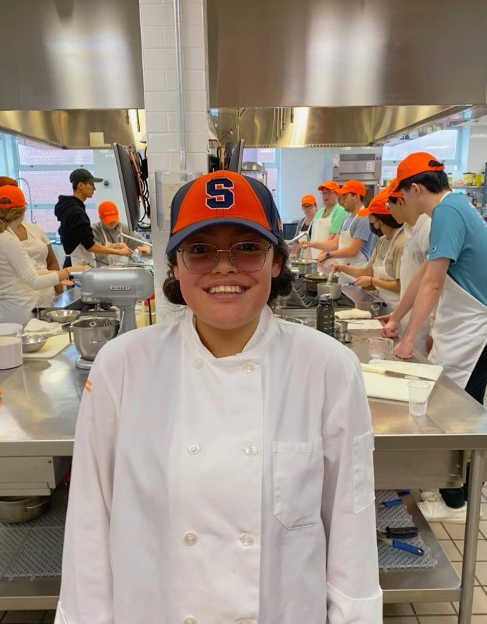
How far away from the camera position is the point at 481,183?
9.08 meters

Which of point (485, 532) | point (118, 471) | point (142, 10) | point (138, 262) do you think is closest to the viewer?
point (118, 471)

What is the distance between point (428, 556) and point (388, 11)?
2.95 metres

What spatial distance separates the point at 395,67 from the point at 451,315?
66.9 inches

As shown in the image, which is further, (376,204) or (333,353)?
(376,204)

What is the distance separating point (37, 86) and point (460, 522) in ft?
11.7

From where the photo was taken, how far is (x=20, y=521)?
2.08 m

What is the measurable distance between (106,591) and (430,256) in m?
1.93

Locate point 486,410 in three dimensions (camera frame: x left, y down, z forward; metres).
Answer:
(-0.79, 0.32, 1.69)

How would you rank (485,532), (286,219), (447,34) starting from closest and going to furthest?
(485,532) → (447,34) → (286,219)

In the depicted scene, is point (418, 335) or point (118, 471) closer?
point (118, 471)

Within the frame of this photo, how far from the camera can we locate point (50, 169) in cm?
851

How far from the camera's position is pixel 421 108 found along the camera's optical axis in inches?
143

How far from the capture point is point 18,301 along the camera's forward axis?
354cm

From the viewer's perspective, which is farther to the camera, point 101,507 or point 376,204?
point 376,204

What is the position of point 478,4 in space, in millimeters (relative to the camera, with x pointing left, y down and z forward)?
(-1381, -1811, 3092)

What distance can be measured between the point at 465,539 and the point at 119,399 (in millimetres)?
1317

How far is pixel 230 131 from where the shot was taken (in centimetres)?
435

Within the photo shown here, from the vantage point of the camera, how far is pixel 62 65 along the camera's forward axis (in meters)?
3.36

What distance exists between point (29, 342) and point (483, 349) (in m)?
2.08

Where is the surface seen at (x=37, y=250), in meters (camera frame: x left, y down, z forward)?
(1.49, -0.45, 3.79)

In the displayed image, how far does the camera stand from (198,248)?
92 cm

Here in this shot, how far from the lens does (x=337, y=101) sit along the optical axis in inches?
132
